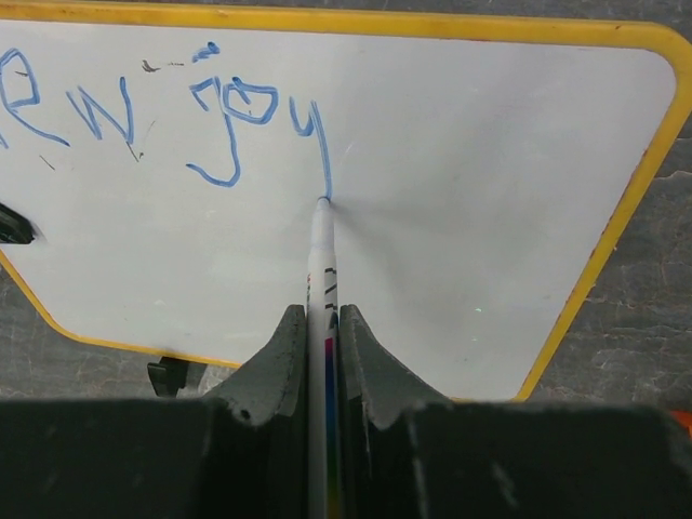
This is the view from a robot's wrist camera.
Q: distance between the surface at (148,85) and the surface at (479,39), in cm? 10.9
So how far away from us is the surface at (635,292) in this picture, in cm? 28.6
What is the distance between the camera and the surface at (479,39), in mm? 134
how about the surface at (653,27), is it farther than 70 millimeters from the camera Yep.
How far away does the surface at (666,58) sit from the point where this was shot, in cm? 13.0
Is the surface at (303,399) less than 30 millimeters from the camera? Nope.
